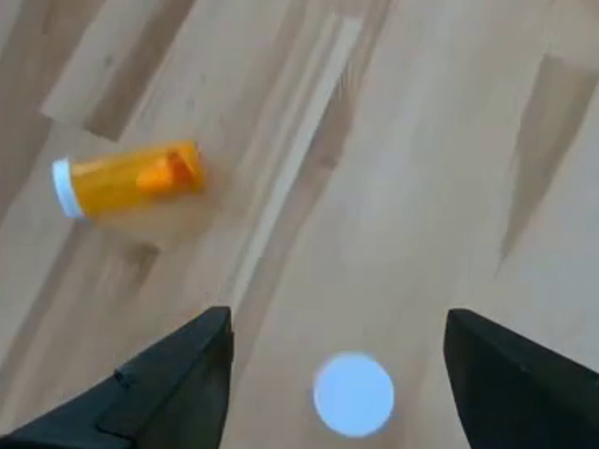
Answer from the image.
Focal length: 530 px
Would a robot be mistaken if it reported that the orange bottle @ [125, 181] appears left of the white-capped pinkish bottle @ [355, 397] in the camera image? no
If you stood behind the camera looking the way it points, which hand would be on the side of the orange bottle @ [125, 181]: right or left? left
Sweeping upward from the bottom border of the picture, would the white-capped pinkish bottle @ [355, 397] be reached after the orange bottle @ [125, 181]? no
